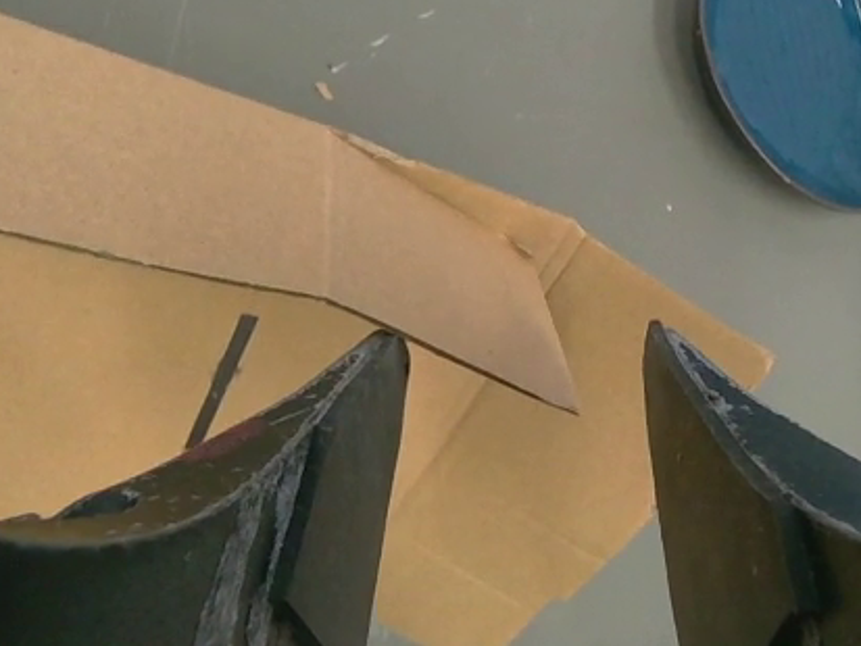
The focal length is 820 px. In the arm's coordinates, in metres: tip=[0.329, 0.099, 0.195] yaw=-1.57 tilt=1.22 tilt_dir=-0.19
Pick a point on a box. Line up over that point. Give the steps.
Box: at (9, 380)
Going straight down, the gripper lands at: (310, 412)
Offset right in the image ≈ -0.096 m
Offset up in the image ≈ 0.006 m
Image right, in the arm's axes = (cos(yaw), sin(yaw)) = (cos(-1.57), sin(-1.57)) = (0.001, -1.000)
Image up, in the arm's axes = (-sin(yaw), cos(yaw)) = (1.000, 0.001)
Move = offset right × image right + offset up × image up = -0.096 × (0.001, -1.000) + 0.006 × (1.000, 0.001) = (0.006, 0.096) m
New position = tip + move = (0.329, 0.099) + (0.006, 0.096) = (0.335, 0.195) m
Length of the move = √(0.006² + 0.096²) = 0.096 m
Lined up already (within 0.02 m)? 0.096 ≥ 0.02, so no
